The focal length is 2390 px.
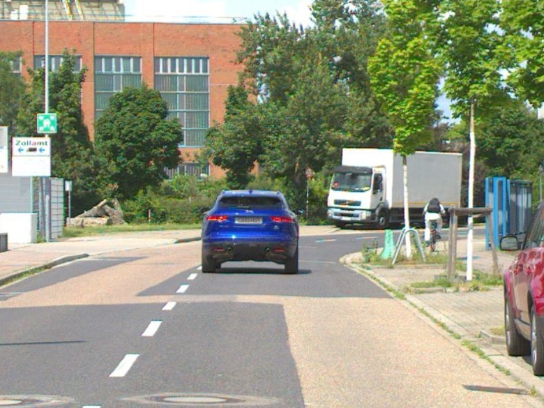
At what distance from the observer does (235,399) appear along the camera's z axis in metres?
18.7

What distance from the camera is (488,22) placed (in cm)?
3945

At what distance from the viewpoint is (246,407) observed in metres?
18.2

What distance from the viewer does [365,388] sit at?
66.8ft

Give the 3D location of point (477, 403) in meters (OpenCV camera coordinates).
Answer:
(1.66, 1.59, 19.23)

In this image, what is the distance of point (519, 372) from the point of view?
75.0ft

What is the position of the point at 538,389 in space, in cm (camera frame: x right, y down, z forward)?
(236, 163, 2112)

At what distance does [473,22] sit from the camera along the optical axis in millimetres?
39634

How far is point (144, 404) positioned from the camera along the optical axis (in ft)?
59.7

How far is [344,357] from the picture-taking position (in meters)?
24.2

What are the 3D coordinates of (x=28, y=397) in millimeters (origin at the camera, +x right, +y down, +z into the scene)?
(-1941, 1536, 19097)

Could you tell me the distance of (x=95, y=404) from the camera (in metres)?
18.1
